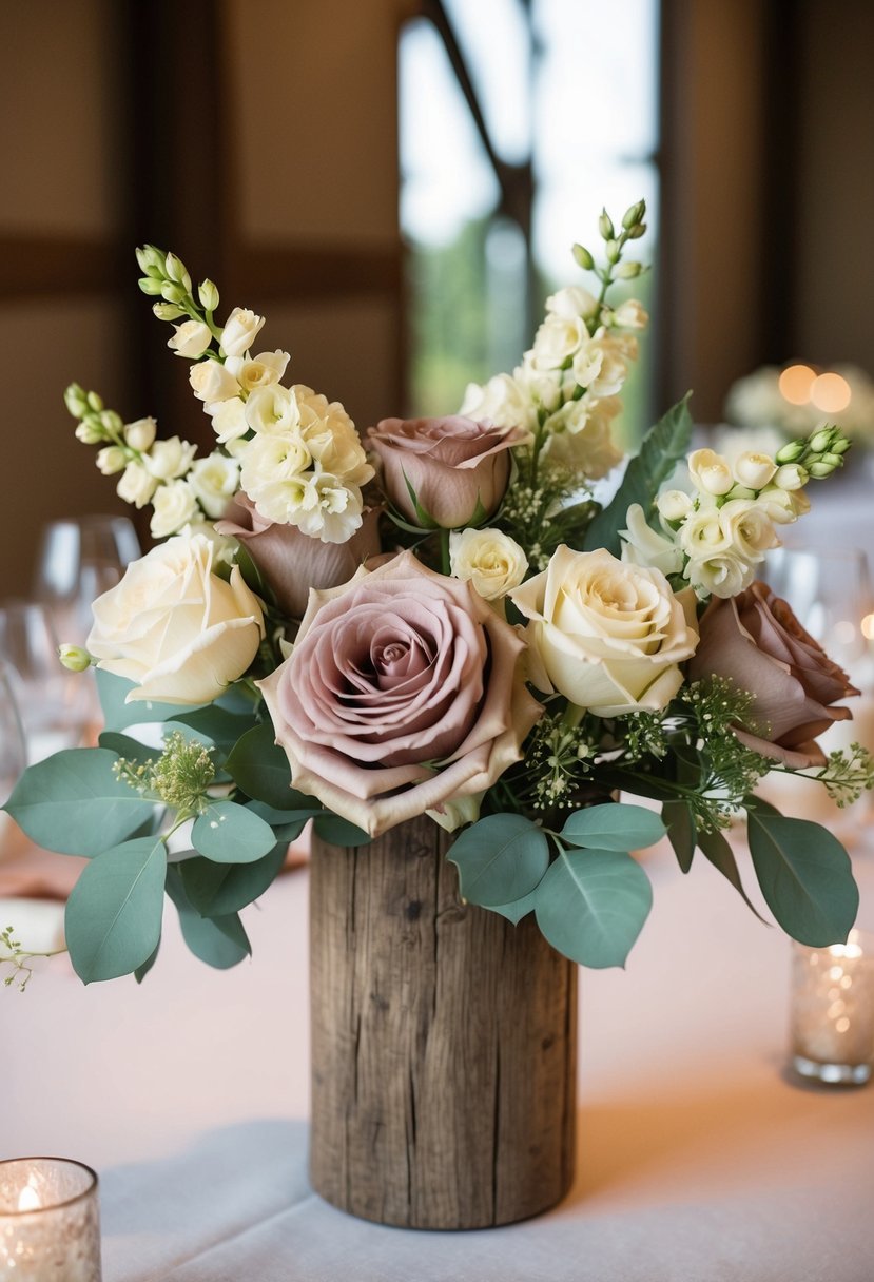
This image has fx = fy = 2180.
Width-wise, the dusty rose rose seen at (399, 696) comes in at 92 mm.
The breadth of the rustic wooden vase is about 106 mm.
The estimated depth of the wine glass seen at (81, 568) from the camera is 1550 mm.
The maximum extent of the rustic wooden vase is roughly 158 mm.
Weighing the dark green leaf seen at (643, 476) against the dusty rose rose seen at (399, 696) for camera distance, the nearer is the dusty rose rose.
